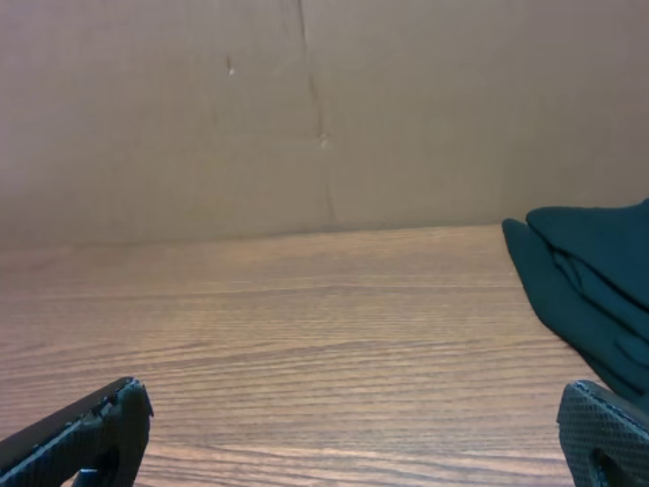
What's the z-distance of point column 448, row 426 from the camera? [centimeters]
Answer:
31.0 centimeters
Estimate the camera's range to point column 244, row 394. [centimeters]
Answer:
37.3 centimeters
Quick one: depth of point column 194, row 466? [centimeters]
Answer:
31.6 centimeters
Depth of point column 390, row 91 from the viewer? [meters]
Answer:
0.557 meters
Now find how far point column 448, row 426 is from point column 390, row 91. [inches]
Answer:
16.2 inches
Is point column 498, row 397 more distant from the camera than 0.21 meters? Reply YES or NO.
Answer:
YES
